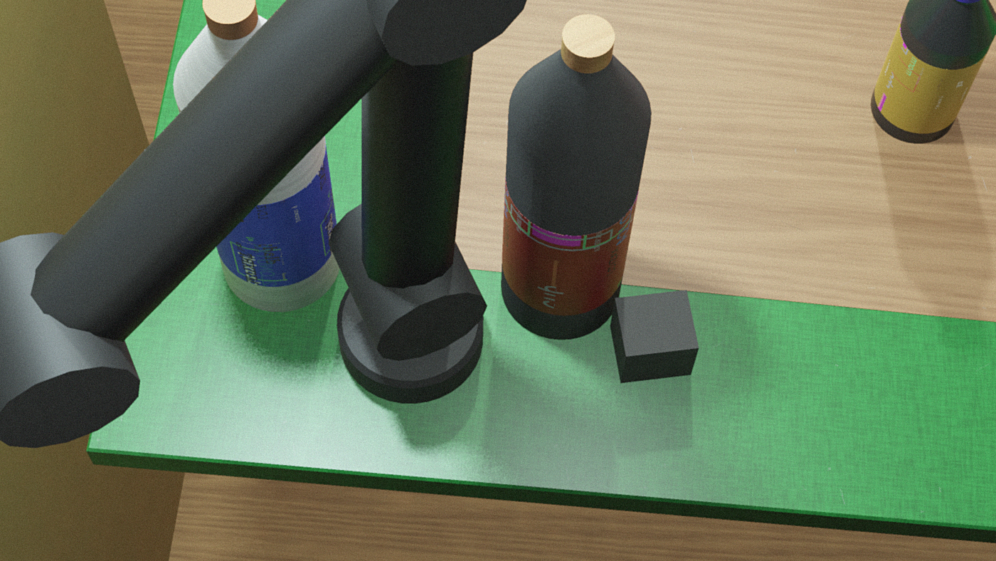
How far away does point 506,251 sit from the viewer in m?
1.141

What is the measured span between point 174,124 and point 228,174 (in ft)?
0.133

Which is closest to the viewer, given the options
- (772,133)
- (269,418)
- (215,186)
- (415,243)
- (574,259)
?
(215,186)

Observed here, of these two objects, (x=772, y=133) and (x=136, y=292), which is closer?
(x=136, y=292)

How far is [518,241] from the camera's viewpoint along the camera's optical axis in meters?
1.103

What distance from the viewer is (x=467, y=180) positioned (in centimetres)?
126.1

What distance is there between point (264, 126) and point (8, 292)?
16.6 cm

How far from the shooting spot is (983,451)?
1.166m

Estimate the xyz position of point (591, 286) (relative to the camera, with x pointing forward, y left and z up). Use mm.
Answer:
(1132, -64, -4)

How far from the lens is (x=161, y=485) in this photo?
2.004 metres

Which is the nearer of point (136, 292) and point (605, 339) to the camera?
point (136, 292)

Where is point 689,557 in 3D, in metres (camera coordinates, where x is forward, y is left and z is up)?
(2.099, -0.243, -0.351)

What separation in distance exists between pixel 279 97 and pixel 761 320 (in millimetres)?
513

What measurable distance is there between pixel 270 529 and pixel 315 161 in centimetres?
112.2

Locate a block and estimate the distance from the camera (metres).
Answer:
(654, 336), 1.152 metres

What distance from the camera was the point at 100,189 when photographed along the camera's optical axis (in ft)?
5.308

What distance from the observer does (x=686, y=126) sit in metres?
1.287

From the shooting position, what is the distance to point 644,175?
126.6 centimetres
